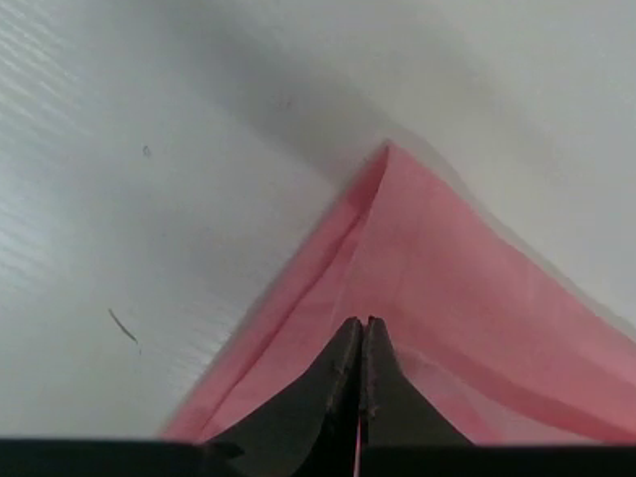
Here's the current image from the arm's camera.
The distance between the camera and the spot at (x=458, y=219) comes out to 221 mm.
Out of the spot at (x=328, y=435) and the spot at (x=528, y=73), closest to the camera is the spot at (x=328, y=435).
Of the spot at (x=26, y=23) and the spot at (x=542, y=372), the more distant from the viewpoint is the spot at (x=542, y=372).
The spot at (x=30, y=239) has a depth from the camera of 195 mm.
